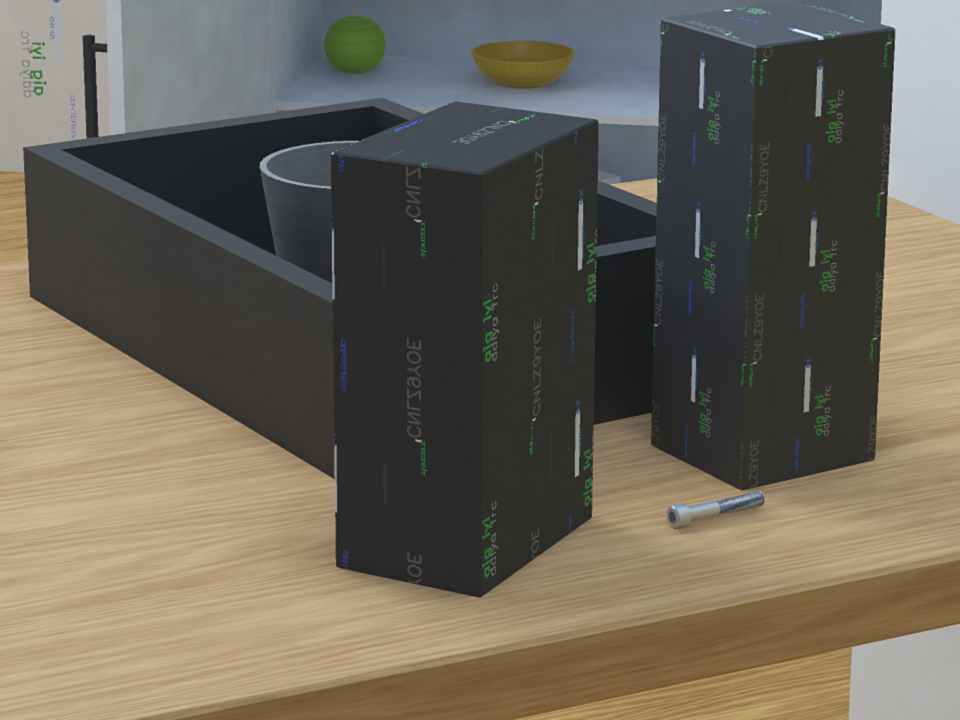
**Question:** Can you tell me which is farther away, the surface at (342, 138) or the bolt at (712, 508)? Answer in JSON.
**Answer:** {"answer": "surface at (342, 138)"}

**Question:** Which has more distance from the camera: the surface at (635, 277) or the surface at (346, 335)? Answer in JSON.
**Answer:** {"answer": "surface at (635, 277)"}

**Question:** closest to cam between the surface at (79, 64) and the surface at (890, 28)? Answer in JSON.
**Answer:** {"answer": "surface at (890, 28)"}

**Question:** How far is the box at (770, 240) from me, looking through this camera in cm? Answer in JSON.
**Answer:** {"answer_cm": 117.2}

